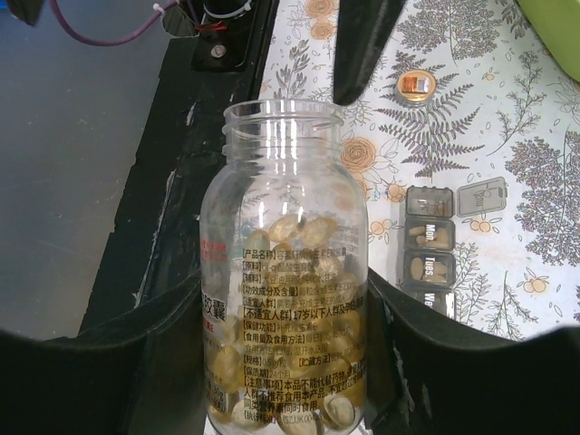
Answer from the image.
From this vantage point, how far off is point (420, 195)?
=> 12.2 inches
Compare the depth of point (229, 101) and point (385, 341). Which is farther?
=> point (229, 101)
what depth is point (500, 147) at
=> 13.0 inches
